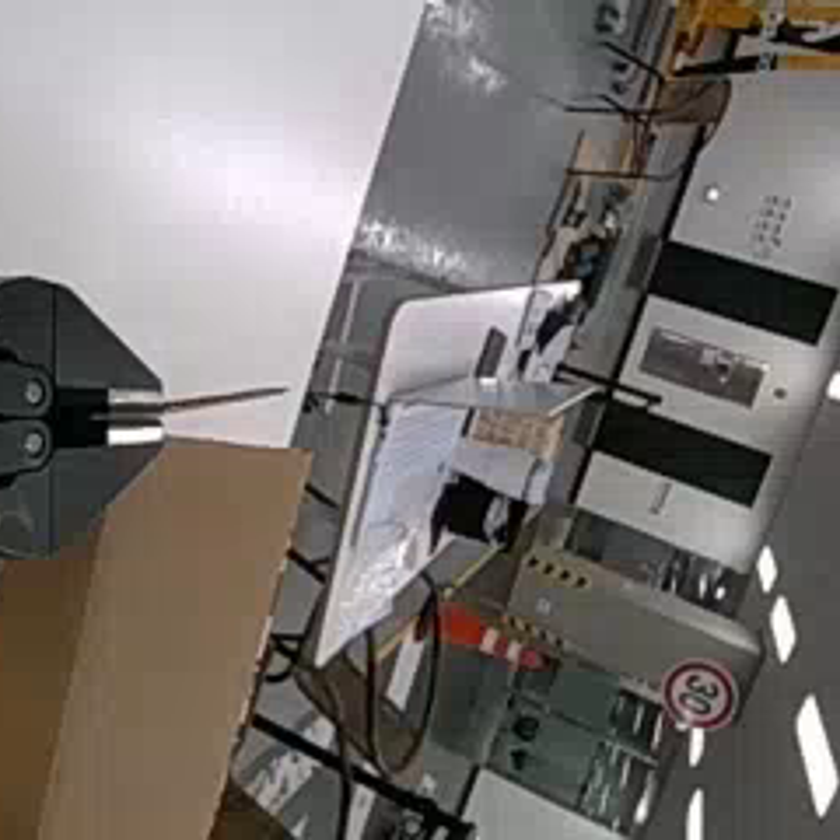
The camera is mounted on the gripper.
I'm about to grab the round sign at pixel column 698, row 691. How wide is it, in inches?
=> 17.5
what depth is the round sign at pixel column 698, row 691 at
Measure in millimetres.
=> 4652
